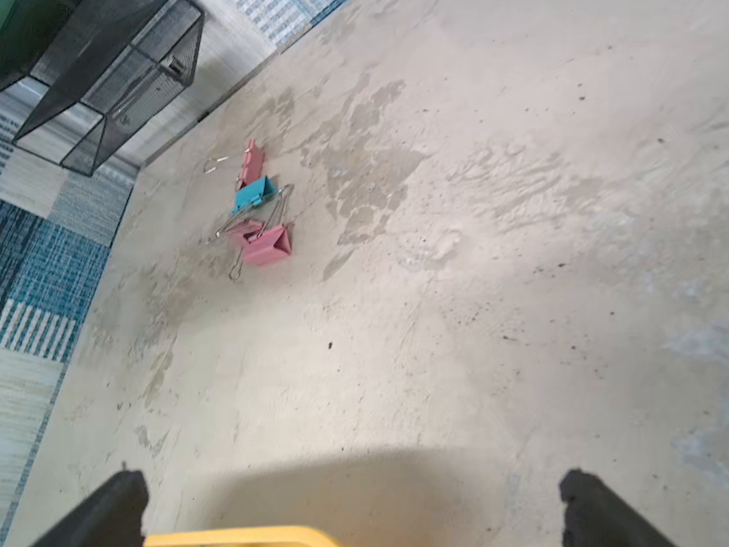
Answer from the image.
Can you measure the spot at pixel 344,57 to the spot at pixel 312,213, in cm? Answer in JSON.

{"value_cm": 18.2}

Between the spot at pixel 312,213 and the spot at pixel 80,107, which is nearer the lens? Answer in JSON.

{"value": "spot at pixel 312,213"}

Camera distance of the spot at pixel 344,57, in cm? Answer in JSON.

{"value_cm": 46.1}

Estimate the distance from the camera to the spot at pixel 426,273. Measure in cm. Answer in JSON.

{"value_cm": 28.2}

How much distance separates the camera from the spot at pixel 311,381, in cm? Answer in JSON.

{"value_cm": 31.6}

From where this photo was taken, how far away is the spot at pixel 203,398, in cm? Answer in JSON.

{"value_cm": 40.0}

